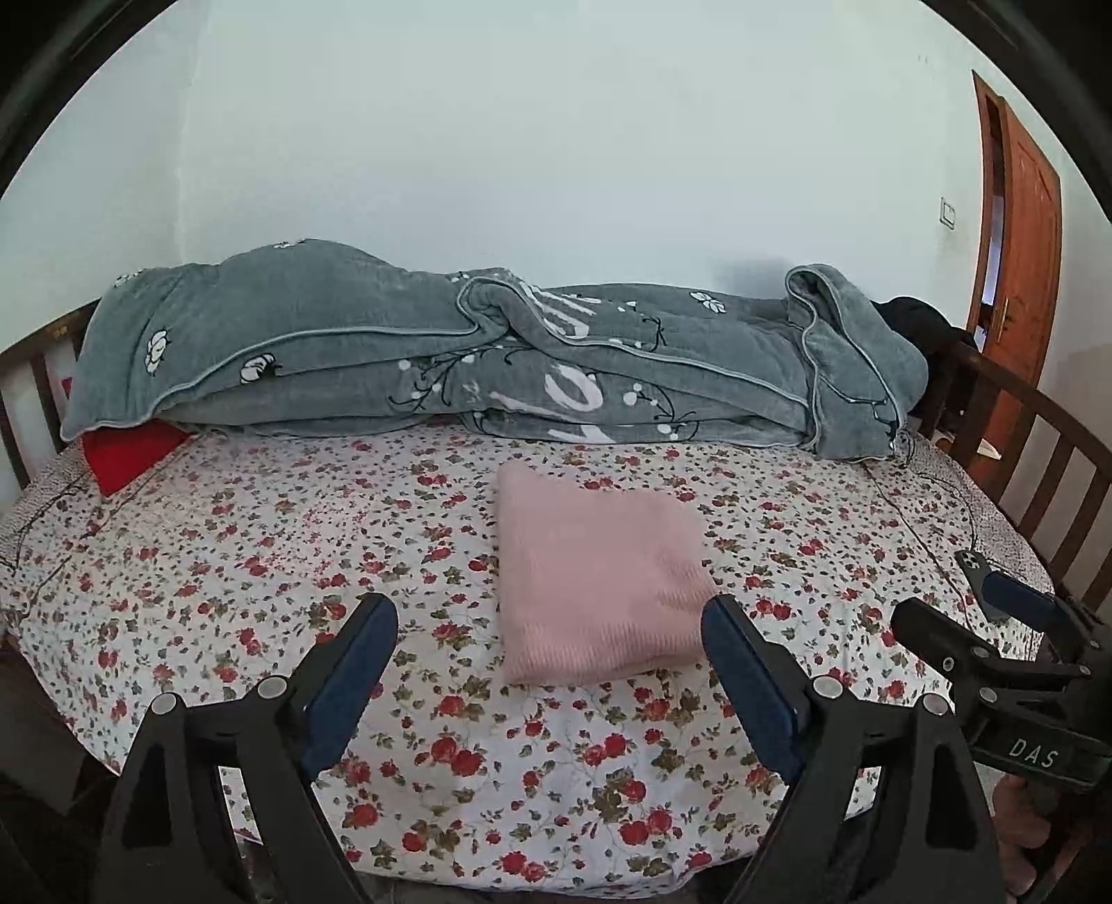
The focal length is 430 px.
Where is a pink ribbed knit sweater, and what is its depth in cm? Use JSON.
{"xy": [604, 582], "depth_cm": 35.6}
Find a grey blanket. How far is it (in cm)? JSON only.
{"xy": [311, 337], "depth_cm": 54.9}
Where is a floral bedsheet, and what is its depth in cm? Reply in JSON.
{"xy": [199, 582], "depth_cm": 36.1}
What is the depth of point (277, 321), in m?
0.53
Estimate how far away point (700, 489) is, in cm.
59.1
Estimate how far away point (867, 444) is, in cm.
65.3
